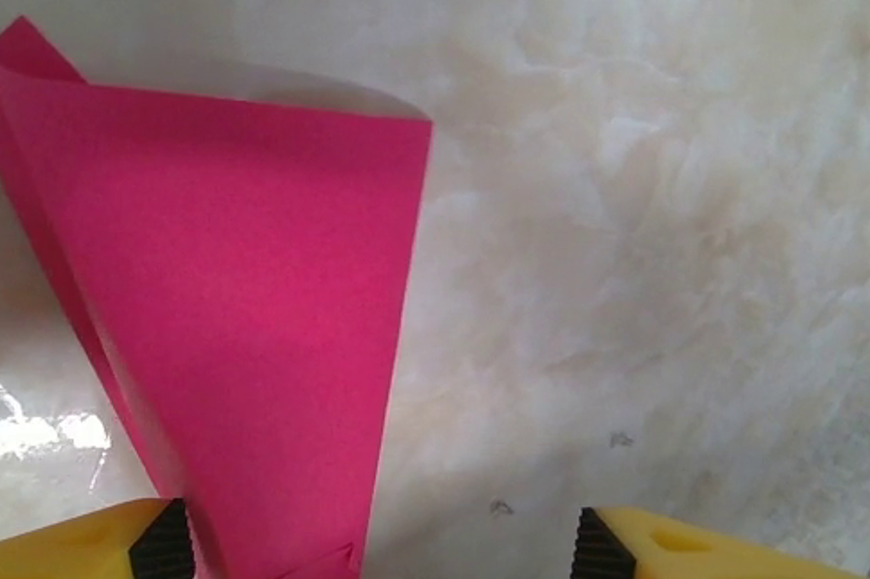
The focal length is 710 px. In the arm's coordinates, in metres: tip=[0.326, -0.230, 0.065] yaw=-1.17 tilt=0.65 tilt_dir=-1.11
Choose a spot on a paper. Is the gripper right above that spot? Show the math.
Paper: at (223, 241)
Spot straight below the gripper: (248, 405)
Gap right in the picture: about -0.001 m
Gap up in the picture: about 0.031 m
Picture right, in the arm's axes = (cos(yaw), sin(yaw)) = (cos(-1.17), sin(-1.17)) = (0.390, -0.921)
Picture up, in the arm's axes = (-sin(yaw), cos(yaw)) = (0.921, 0.390)
Move = gap right * picture right + gap up * picture up = -0.001 * (0.390, -0.921) + 0.031 * (0.921, 0.390) = (0.028, 0.013) m
Goal = tip + move = (0.326, -0.230) + (0.028, 0.013) = (0.354, -0.217) m
Length of the move = sqrt(0.028^2 + 0.013^2) = 0.031 m
Lined up (within 0.02 m)? 0.031 >= 0.02, so no
